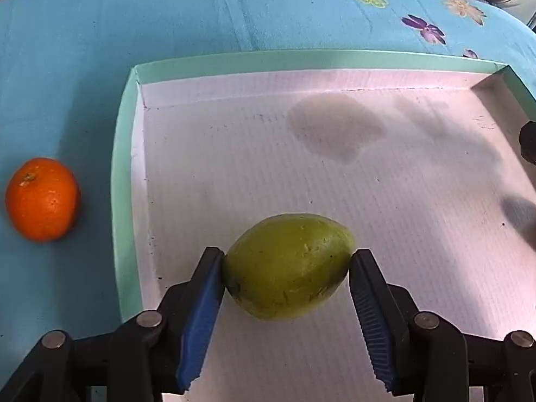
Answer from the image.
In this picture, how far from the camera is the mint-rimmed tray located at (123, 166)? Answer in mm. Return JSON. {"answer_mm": 127}
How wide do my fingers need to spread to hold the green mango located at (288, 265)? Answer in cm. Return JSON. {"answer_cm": 4.8}
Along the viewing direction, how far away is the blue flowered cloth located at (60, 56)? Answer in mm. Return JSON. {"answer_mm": 186}
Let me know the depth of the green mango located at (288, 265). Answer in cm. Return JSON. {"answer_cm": 10.4}
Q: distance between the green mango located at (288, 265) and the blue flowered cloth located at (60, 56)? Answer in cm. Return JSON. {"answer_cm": 20.9}
